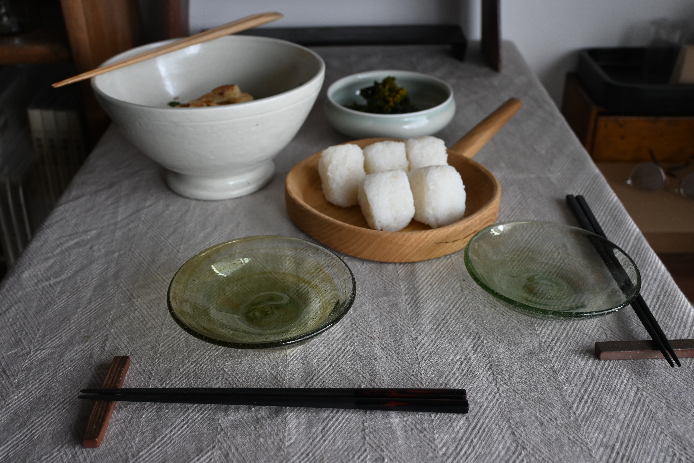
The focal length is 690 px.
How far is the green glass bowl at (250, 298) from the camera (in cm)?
48.7
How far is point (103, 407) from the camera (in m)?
0.418
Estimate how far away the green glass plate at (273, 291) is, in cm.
48.7
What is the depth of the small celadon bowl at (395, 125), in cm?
77.3
